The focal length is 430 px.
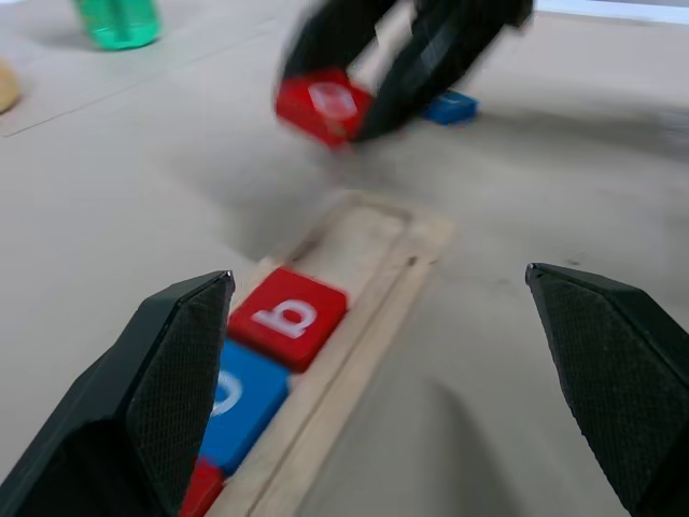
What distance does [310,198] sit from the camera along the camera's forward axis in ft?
0.688

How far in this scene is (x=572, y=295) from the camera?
0.085 meters

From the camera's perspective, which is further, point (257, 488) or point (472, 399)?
point (472, 399)

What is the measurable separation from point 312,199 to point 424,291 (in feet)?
0.260

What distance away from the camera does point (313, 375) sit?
12.9 centimetres

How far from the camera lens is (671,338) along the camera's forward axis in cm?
6.4

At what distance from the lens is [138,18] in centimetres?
37.3

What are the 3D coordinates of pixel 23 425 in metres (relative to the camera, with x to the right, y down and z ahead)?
(-0.095, 0.049, 0.123)

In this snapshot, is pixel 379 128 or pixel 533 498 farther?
pixel 379 128

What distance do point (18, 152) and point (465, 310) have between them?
0.271 m

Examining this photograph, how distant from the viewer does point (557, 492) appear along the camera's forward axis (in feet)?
0.344

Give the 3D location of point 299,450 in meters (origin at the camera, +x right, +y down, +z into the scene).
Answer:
(-0.012, 0.051, 0.113)

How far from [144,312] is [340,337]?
0.246 ft

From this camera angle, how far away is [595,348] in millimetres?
76

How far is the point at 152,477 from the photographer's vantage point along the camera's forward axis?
0.202 ft

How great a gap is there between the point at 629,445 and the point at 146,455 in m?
0.075

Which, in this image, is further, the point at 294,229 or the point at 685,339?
the point at 294,229
